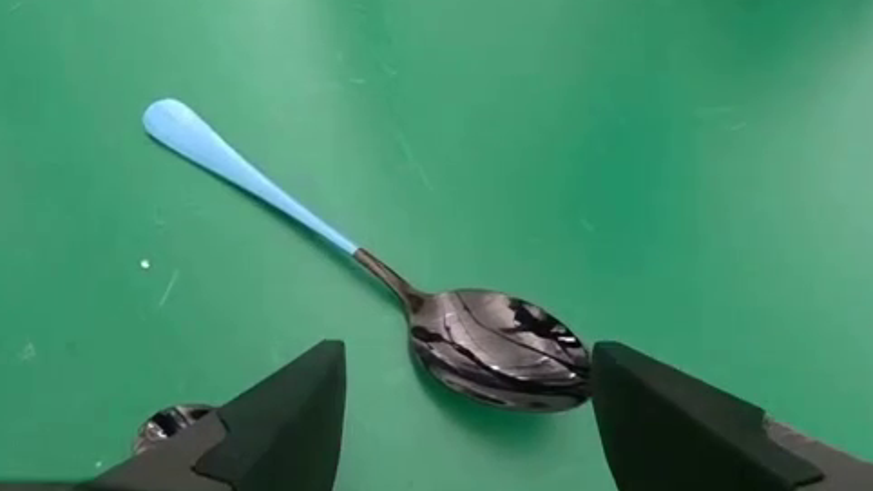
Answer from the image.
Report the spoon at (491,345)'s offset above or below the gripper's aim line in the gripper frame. 3.3 centimeters down
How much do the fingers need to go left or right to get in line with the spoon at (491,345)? 1.3 centimeters right
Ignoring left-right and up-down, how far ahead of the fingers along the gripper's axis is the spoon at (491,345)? 6.6 centimeters
